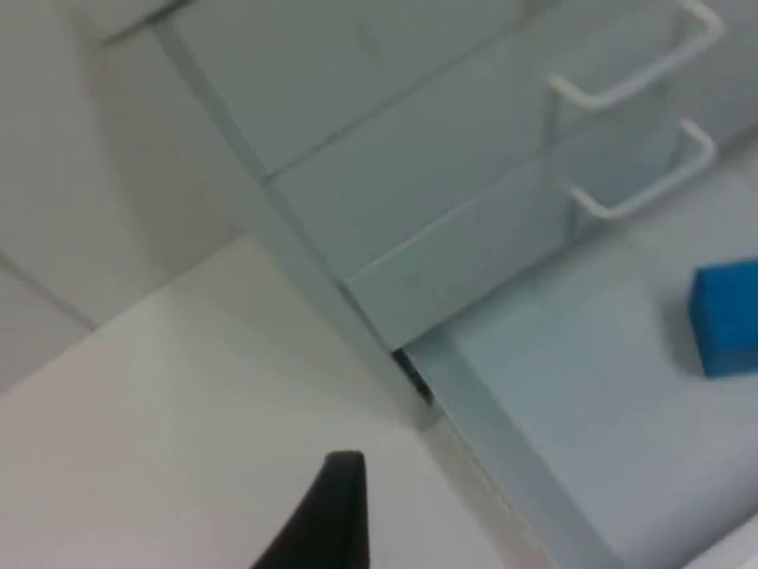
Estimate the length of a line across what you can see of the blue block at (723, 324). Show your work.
Physical size ≈ 6.7 cm
Opposite edges: (723, 263), (723, 376)
Size in the image = 376 - 263 = 113 px
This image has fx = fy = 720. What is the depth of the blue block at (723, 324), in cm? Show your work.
Depth = focal length * physical size / size in the image = 720 * 6.7 / 113 = 42.7 cm
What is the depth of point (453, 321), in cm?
49.8
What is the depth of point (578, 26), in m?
0.300
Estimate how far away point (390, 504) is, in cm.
46.8
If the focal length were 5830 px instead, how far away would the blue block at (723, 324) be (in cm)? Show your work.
Depth = focal length * physical size / size in the image = 5830 * 6.7 / 113 = 345.7 cm
